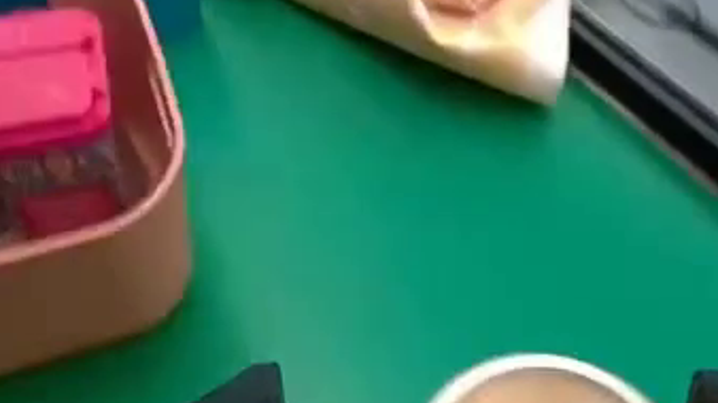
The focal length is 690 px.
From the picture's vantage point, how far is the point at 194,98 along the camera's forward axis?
36.1 centimetres

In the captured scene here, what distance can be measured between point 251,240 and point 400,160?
0.268 ft

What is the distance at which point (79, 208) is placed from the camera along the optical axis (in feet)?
0.814

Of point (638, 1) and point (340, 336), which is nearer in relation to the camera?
point (340, 336)

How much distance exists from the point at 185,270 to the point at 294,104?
0.404ft

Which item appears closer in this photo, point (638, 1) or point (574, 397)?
point (574, 397)

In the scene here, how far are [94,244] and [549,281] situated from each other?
0.178m

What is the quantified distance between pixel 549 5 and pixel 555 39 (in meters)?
0.022

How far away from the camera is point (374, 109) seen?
35.6 cm

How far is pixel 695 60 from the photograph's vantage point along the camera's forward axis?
1.749 m

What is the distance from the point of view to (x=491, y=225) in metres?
0.306

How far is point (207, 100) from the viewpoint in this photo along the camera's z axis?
36.0 centimetres

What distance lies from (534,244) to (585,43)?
13.1 centimetres

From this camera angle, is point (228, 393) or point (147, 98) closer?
point (228, 393)

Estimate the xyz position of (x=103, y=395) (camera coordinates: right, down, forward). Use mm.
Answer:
(-94, 72, 256)

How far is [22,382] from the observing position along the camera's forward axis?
0.260 meters

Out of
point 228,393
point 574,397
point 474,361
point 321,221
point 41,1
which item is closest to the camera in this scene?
point 228,393

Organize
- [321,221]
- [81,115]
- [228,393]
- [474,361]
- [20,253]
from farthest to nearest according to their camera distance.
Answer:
[321,221]
[474,361]
[81,115]
[20,253]
[228,393]

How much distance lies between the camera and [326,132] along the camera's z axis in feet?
1.130

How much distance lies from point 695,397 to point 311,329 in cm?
19.1

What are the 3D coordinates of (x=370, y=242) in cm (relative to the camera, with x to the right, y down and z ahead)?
(0.6, 1.8, 30.1)

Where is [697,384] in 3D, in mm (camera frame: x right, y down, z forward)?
(51, 28, 96)

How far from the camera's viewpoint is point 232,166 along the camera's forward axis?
33.0 centimetres
